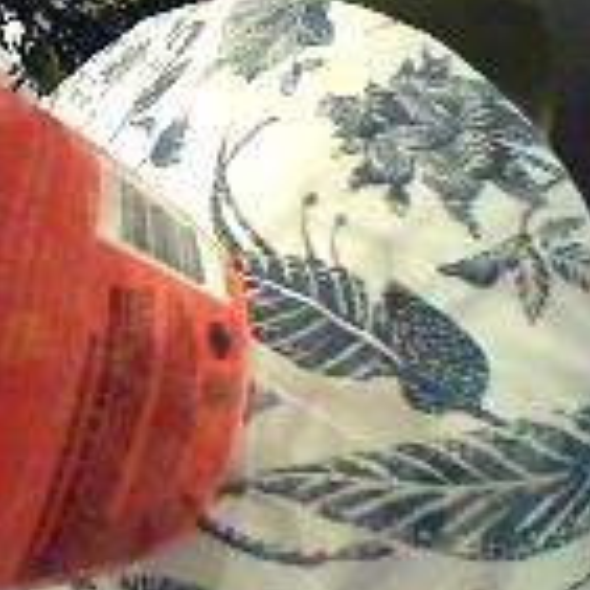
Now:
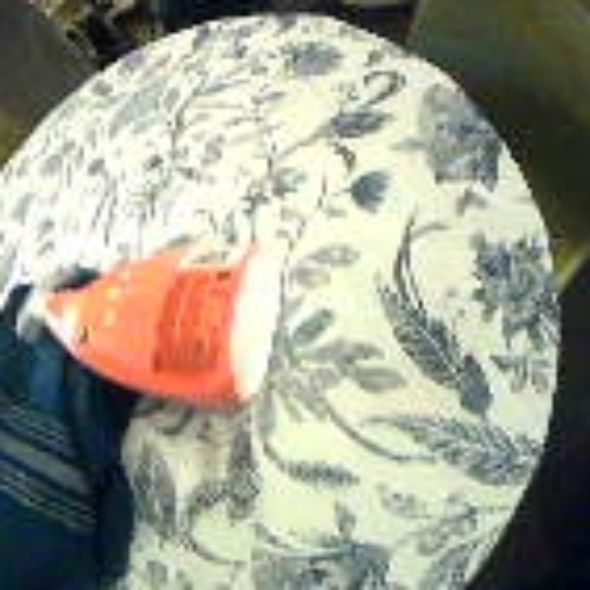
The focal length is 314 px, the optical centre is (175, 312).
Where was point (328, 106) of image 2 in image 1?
[133, 93]
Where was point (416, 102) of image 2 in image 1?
[217, 30]
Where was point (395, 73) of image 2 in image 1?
[196, 22]
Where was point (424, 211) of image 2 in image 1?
[243, 119]
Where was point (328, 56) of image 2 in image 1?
[139, 50]
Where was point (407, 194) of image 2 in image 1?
[215, 117]
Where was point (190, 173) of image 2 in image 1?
hidden
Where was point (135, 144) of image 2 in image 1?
hidden
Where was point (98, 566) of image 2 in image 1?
out of view
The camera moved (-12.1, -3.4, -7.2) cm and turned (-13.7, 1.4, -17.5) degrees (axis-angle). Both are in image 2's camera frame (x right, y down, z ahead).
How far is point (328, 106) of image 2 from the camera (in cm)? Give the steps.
Same point in image 1: (133, 93)
Lens distortion: too large to triangulate
Depth: about 24.6 cm
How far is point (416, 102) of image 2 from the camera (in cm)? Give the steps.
Same point in image 1: (217, 30)
Lens distortion: too large to triangulate
Depth: about 19.8 cm
